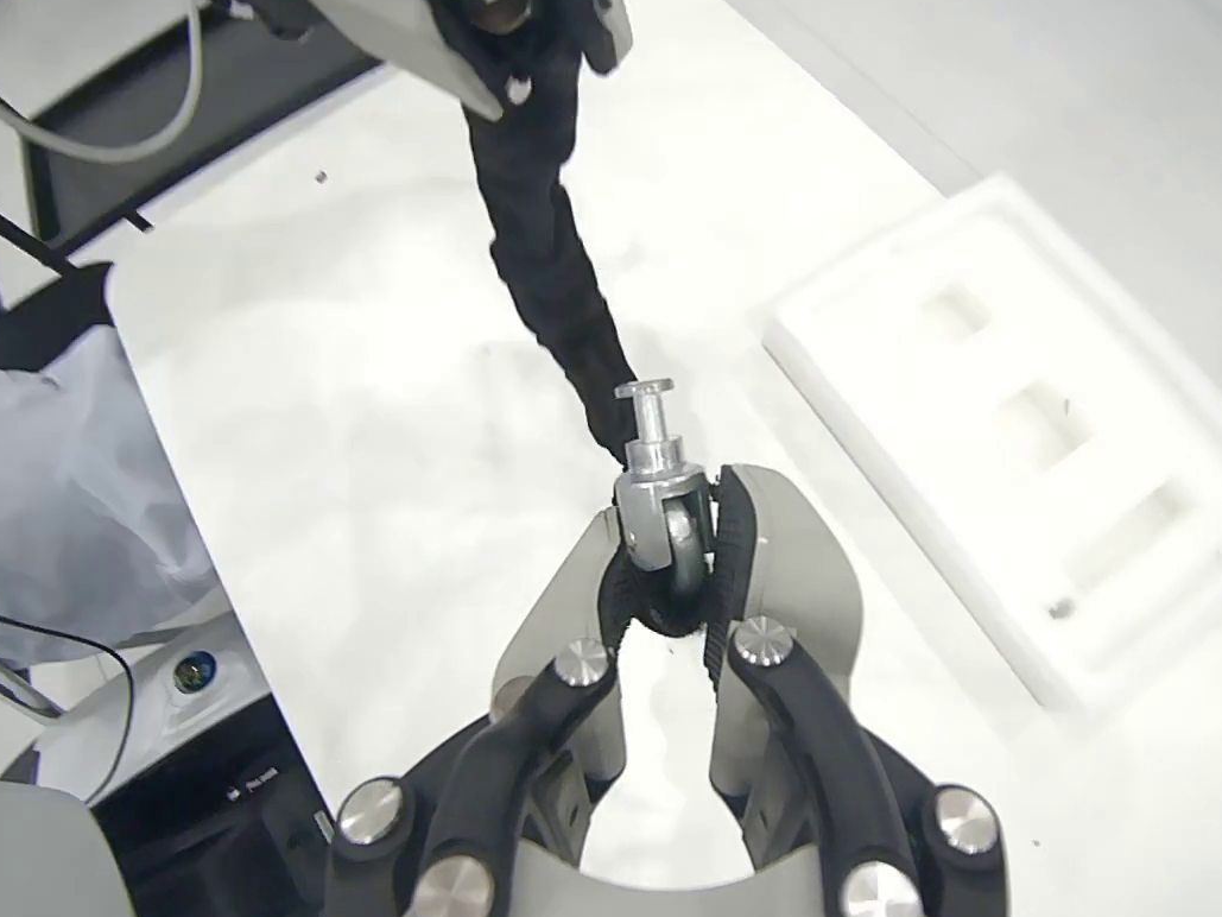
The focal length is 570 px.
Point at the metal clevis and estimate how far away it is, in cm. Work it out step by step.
Location: (660, 503)
Opposite edges: (650, 381), (672, 592)
Apparent span = √((672 - 650)² + (592 - 381)²) = 212 px
Physical span ≈ 4.4 cm
Distance = focal length × physical span / apparent span = 570 × 4.4 / 212 = 11.8 cm
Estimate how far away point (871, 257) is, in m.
0.391
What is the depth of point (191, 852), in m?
0.600
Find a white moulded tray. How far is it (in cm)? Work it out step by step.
Location: (873, 286)
Opposite edges: (884, 236), (1195, 627)
Apparent span = √((1195 - 884)² + (627 - 236)²) = 500 px
Physical span ≈ 32.1 cm
Distance = focal length × physical span / apparent span = 570 × 32.1 / 500 = 36.6 cm
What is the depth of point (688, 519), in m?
0.114
